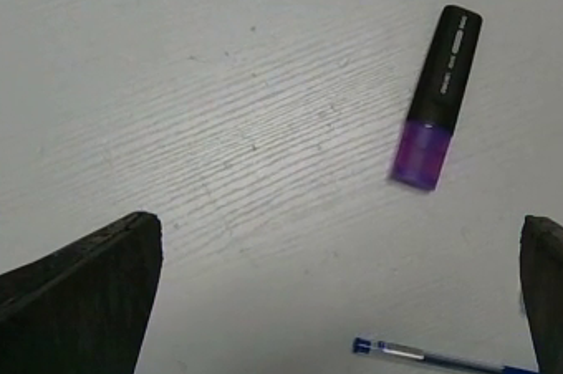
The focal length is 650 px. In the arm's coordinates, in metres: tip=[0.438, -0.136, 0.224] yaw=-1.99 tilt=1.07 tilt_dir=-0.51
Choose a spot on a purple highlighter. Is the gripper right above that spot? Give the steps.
Purple highlighter: at (447, 63)
Going straight down, the gripper lands at: (289, 254)
Offset right in the picture ≈ 0.083 m
Offset up in the picture ≈ 0.105 m
Picture right, in the arm's axes = (cos(yaw), sin(yaw)) = (cos(-1.99), sin(-1.99)) = (-0.407, -0.913)
Picture up, in the arm's axes = (-sin(yaw), cos(yaw)) = (0.913, -0.407)
Move = offset right * picture right + offset up * picture up = 0.083 * (-0.407, -0.913) + 0.105 * (0.913, -0.407) = (0.062, -0.119) m
Target = tip + move = (0.438, -0.136) + (0.062, -0.119) = (0.500, -0.255) m
Distance to move = sqrt(0.062^2 + (-0.119)^2) = 0.134 m
Lined up (within 0.02 m)? 0.134 >= 0.02, so no
